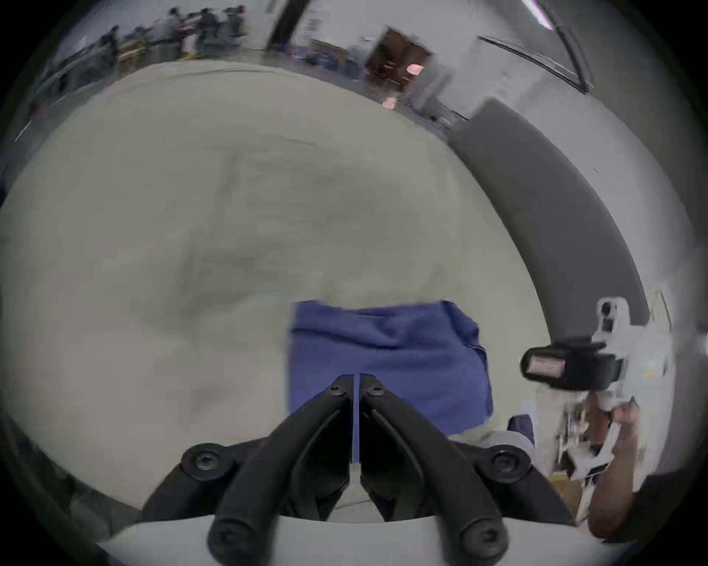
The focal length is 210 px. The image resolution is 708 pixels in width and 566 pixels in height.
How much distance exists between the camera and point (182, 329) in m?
0.15

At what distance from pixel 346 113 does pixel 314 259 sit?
24.56 inches

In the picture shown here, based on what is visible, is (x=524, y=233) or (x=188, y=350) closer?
(x=188, y=350)

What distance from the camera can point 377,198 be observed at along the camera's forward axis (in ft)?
1.23

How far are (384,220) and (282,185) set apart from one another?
0.592 ft

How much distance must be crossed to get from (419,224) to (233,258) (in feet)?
1.13

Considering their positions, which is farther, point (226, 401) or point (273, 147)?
point (273, 147)

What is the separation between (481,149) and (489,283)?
1.01m

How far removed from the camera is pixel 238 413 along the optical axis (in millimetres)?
144

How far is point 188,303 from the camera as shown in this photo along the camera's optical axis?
0.16 meters

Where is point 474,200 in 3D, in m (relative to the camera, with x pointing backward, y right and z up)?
(-0.729, 0.492, 0.341)

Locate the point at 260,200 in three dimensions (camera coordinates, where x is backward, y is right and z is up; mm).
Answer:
(-253, -127, 113)

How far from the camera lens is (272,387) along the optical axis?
0.17 meters

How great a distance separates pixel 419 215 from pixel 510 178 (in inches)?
33.65

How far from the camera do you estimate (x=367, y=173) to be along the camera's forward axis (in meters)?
0.41

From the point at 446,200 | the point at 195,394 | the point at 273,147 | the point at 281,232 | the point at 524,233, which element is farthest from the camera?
the point at 524,233

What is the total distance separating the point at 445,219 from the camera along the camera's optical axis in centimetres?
48.3

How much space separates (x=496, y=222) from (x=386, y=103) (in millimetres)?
4656

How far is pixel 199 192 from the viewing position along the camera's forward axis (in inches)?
8.35

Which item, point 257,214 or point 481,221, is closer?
point 257,214

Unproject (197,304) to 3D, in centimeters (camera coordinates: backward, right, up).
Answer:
(-16.6, -15.2, -2.0)

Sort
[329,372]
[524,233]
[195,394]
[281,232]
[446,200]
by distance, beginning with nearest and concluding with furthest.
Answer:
[195,394]
[329,372]
[281,232]
[446,200]
[524,233]

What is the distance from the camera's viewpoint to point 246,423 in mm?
143
